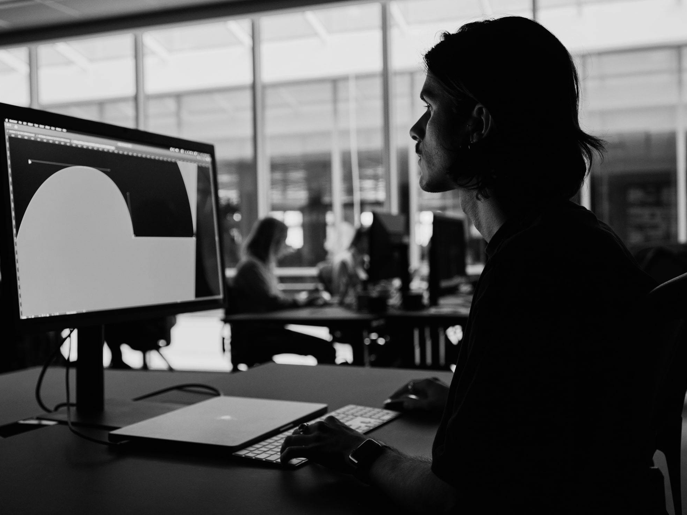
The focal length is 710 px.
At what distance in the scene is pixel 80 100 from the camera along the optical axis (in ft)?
23.8

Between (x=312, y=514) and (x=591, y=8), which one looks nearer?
(x=312, y=514)

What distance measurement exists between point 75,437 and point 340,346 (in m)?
5.51

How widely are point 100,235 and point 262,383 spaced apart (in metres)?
0.56

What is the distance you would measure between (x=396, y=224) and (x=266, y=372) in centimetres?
254

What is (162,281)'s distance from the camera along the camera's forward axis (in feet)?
4.68

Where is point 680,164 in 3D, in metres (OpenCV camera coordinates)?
(2.73, -0.75, 5.71)

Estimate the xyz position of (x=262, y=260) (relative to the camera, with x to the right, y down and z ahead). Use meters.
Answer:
(-0.52, 0.02, 4.55)

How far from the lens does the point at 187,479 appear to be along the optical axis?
965 mm

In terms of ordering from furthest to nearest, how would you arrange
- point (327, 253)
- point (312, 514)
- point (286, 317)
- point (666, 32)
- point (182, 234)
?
point (327, 253) → point (666, 32) → point (286, 317) → point (182, 234) → point (312, 514)

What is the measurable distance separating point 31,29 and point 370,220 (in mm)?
4516

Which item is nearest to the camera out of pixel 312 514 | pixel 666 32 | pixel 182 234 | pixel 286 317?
pixel 312 514

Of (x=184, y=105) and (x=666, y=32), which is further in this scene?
(x=184, y=105)

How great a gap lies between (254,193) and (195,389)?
16.6 feet

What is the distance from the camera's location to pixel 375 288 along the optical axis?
4.43 meters

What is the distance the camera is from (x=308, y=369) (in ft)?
6.02

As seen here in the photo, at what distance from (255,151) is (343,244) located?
1.18 m

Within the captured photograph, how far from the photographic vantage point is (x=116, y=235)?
131cm

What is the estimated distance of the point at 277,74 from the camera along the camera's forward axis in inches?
258

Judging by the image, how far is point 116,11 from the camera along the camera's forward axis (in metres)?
6.23

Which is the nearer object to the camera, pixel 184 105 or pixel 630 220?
pixel 630 220

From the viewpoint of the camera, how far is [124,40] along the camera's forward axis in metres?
6.87

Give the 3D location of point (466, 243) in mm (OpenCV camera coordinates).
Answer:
(797, -92, 4602)
